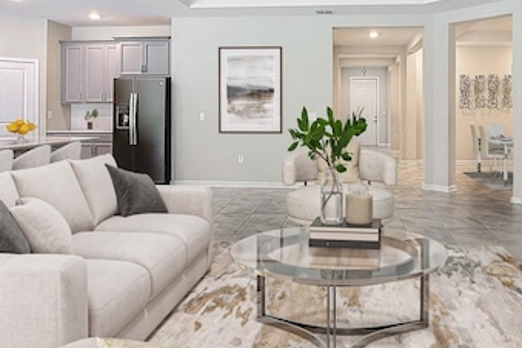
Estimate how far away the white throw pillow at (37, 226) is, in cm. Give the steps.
Endpoints: (28, 197), (59, 254)
True size ≈ 28.4 cm
Size in pixels = √((59 − 28)² + (254 − 197)²) = 65 px
Focal length ≈ 520 px
Depth = focal length × true size ÷ size in pixels = 520 × 28.4 ÷ 65 = 227.2 cm
